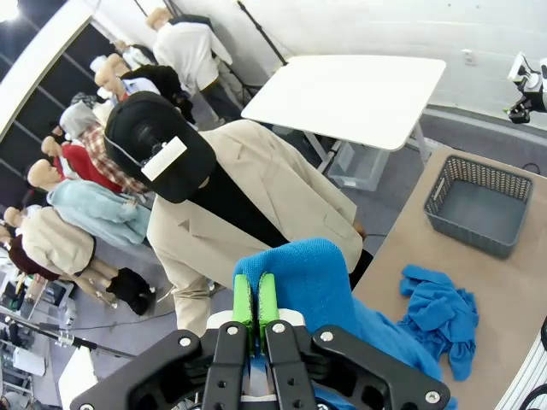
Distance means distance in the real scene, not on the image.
[INFO] dist point <422, 29> to point <506, 377>: 6.3 feet
[INFO] more distant: point <506, 377> or point <422, 29>: point <422, 29>
[INFO] camera proximity point <137, 53> vs point <501, 121>: point <501, 121>
[INFO] point <438, 322> depth value: 2.1 feet
